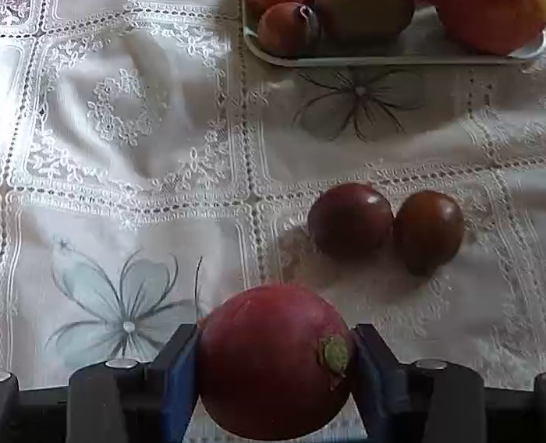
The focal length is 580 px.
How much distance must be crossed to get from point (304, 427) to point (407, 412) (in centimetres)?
3.7

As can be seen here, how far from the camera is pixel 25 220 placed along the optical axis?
26.6 centimetres

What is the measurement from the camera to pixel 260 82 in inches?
12.53

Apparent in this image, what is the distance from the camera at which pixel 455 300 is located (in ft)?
0.894

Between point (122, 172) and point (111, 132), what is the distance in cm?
2.6

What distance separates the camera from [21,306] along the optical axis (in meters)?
0.243

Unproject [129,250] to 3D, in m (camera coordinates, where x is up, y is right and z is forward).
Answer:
(-0.015, -0.072, 0.288)

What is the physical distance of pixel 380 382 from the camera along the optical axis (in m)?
0.109

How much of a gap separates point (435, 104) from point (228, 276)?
0.157m

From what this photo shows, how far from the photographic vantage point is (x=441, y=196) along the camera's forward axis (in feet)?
0.904

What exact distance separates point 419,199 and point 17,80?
0.242 meters

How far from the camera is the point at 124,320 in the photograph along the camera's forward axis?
0.266 meters

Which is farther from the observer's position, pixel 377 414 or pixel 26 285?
pixel 26 285

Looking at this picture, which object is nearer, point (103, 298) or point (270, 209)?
point (103, 298)

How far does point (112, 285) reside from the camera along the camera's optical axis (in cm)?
27.3

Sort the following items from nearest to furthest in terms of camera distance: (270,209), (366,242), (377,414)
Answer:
(377,414), (366,242), (270,209)

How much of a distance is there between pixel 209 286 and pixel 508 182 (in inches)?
6.67

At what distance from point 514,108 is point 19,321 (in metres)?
0.297

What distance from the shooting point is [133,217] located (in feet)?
0.981

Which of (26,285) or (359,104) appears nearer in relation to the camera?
(26,285)

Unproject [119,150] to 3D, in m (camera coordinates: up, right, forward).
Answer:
(0.039, -0.085, 0.315)

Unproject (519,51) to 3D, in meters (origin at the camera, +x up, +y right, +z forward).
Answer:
(0.102, 0.150, 0.322)

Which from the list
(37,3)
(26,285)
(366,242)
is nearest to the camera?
(26,285)
